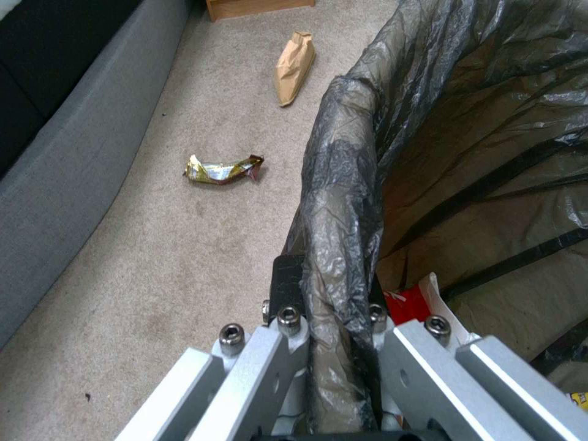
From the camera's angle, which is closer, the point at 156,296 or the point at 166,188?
the point at 156,296

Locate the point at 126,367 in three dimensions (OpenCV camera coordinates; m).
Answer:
(-0.288, 0.186, 0.509)

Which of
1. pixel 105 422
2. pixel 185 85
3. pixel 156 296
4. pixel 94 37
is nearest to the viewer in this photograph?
pixel 105 422

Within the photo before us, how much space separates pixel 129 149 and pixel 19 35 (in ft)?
0.861

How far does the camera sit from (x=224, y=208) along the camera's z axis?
0.647 meters

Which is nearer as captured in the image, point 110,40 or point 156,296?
point 156,296

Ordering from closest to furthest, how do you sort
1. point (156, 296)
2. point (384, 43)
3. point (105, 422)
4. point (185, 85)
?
point (384, 43) → point (105, 422) → point (156, 296) → point (185, 85)

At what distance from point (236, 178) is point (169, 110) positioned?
12.85 inches

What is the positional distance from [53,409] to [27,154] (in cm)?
34.5

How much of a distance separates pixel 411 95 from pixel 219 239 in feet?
1.652

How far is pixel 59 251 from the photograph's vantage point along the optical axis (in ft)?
2.006

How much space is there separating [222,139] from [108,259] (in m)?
0.328

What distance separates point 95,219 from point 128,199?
0.251 ft

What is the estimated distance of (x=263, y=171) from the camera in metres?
0.682

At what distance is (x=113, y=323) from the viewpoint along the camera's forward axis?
0.554m

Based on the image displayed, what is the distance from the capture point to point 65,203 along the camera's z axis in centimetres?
60.5

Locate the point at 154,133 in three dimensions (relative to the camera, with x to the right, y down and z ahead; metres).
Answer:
(-0.380, -0.185, 0.812)

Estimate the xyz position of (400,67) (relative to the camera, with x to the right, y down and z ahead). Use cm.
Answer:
(5.5, -6.0, 15.4)

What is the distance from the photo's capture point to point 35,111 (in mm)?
560

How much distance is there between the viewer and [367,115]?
0.141 m

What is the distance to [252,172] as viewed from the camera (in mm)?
664

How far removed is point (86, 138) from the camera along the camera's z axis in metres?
0.627

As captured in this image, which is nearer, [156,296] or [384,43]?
[384,43]
